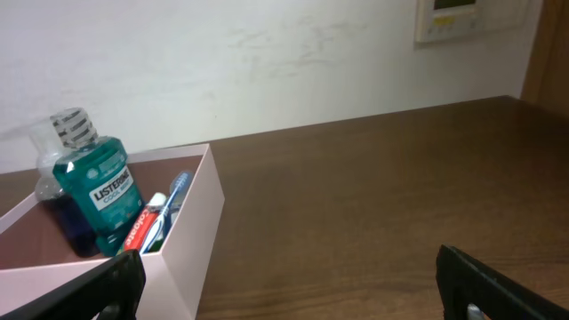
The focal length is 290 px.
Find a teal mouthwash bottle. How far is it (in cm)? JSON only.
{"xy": [92, 173], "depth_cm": 30.1}
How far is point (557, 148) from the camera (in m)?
0.439
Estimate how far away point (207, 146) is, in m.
0.381
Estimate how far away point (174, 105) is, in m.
0.593
